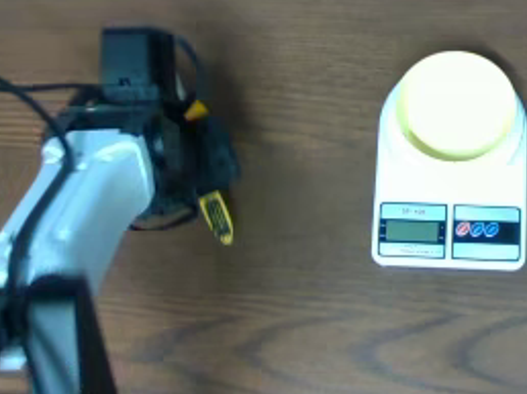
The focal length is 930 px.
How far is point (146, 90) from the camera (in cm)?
70.6
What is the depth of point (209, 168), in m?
0.826
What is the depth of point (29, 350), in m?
0.456
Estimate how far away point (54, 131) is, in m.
0.633
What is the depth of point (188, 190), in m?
0.822
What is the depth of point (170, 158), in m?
0.676
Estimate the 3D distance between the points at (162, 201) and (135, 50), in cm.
16.8
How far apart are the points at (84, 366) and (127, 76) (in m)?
0.302
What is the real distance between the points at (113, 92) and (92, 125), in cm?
7.5
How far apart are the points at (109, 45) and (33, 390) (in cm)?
33.0
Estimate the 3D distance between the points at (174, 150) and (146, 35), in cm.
9.4
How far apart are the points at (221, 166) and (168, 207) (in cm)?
6.2
